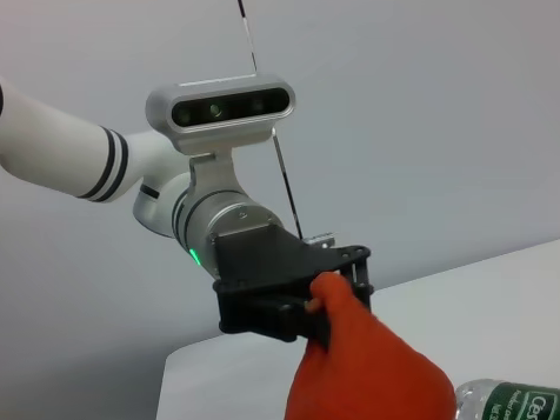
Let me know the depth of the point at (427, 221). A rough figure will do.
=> About 85 cm from the camera.
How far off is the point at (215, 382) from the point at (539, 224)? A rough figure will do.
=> 44 cm
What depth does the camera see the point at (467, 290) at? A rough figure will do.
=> 77 cm, roughly.
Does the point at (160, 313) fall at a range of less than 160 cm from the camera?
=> yes
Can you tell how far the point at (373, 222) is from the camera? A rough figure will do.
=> That's 85 cm.
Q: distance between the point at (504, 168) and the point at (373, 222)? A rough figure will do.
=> It comes to 17 cm.
